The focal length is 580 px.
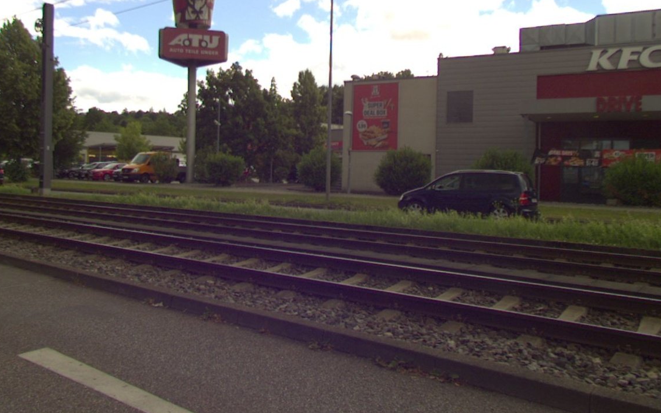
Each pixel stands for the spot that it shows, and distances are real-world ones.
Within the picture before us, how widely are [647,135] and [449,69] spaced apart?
409 inches

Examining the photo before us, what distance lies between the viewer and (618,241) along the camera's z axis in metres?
10.5

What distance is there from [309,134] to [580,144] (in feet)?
93.2

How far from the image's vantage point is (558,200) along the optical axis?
16.8 metres

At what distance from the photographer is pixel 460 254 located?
9.29m

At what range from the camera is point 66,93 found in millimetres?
41487

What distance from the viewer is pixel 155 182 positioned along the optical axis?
39.0m

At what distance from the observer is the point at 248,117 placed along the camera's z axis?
4230 centimetres

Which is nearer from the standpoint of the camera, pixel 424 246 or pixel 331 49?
pixel 424 246

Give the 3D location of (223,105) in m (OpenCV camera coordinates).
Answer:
(-7.55, -6.94, 40.25)

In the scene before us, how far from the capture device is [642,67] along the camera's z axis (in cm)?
2942

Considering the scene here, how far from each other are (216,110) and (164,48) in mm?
5680

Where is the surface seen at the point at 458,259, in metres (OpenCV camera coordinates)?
(1.97, 0.79, 9.39)

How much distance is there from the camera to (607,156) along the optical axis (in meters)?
25.8

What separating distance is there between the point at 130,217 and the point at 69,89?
1172 inches

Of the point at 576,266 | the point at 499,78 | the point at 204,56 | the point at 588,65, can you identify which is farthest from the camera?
the point at 204,56

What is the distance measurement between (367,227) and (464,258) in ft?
12.6

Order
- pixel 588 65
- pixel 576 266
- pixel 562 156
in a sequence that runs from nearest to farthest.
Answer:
pixel 576 266 → pixel 562 156 → pixel 588 65

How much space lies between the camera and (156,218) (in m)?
16.1

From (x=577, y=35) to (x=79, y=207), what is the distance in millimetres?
27283

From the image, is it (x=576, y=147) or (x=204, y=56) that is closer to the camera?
(x=576, y=147)

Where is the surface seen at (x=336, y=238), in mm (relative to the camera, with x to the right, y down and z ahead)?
(120, 656, 12532)

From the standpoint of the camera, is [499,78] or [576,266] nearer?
[576,266]
